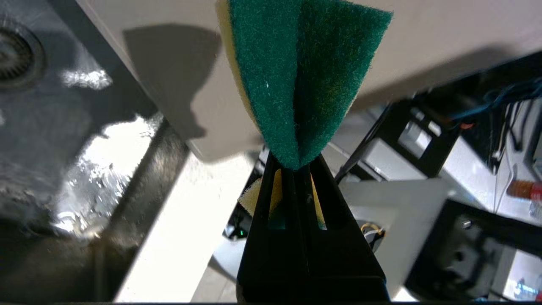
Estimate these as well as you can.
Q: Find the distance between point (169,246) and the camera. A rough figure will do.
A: 38 cm
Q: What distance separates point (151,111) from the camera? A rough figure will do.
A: 55 cm
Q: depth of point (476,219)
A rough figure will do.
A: 24 cm
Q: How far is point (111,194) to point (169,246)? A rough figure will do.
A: 23 cm
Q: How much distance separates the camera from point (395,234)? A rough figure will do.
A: 29 cm
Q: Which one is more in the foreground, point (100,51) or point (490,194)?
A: point (100,51)
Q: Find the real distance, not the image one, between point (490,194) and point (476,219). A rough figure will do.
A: 81 cm
